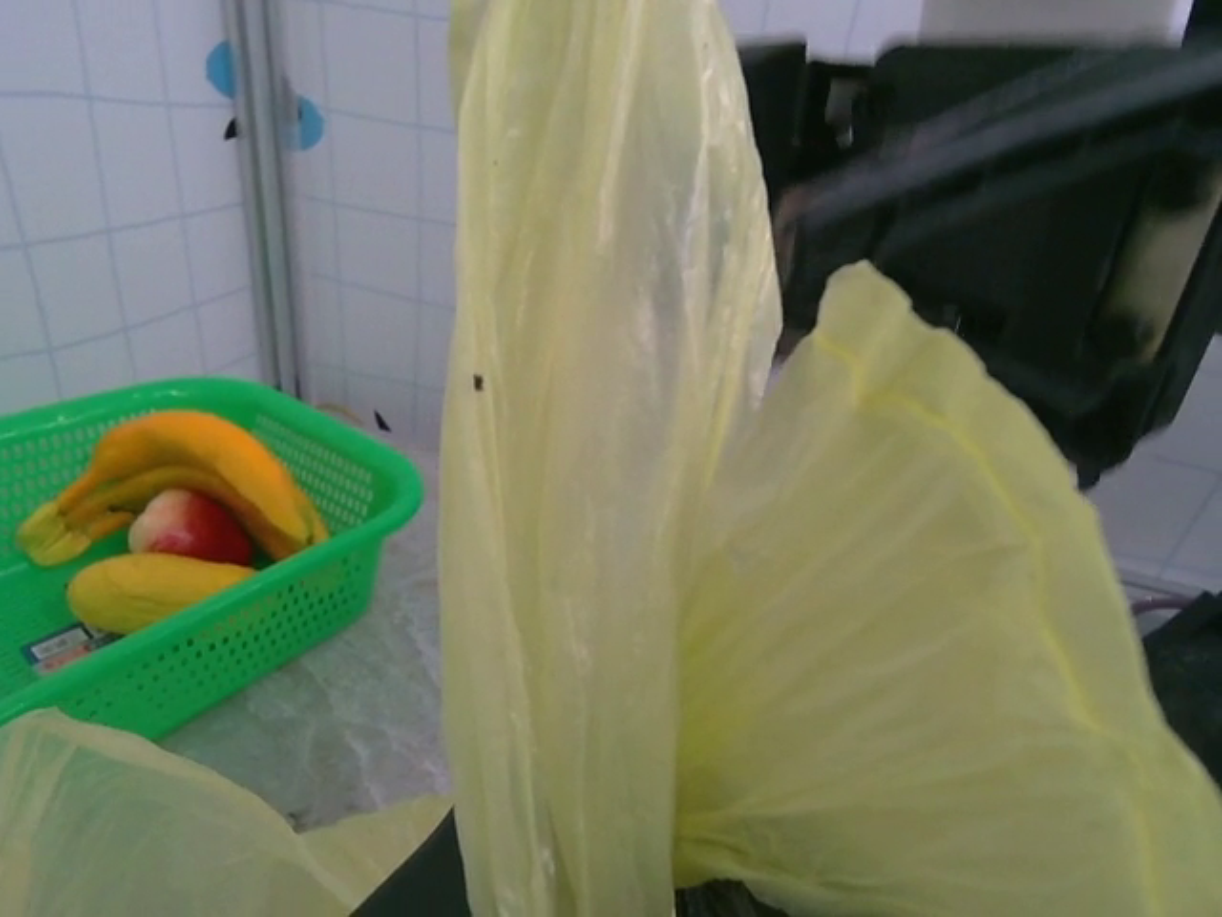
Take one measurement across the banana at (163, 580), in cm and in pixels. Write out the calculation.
True size ≈ 8.7 cm
Endpoints: (73, 611), (216, 563)
Apparent size = √((216 - 73)² + (611 - 563)²) = 151 px
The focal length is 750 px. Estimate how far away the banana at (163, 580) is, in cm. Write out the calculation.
Distance from the camera = focal length · true size / apparent size = 750 · 8.7 / 151 = 43.2 cm
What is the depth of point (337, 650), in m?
0.47
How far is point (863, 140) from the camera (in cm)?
16.1
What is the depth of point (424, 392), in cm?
79.4
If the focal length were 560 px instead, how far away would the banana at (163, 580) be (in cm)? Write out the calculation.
Distance from the camera = focal length · true size / apparent size = 560 · 8.7 / 151 = 32.3 cm
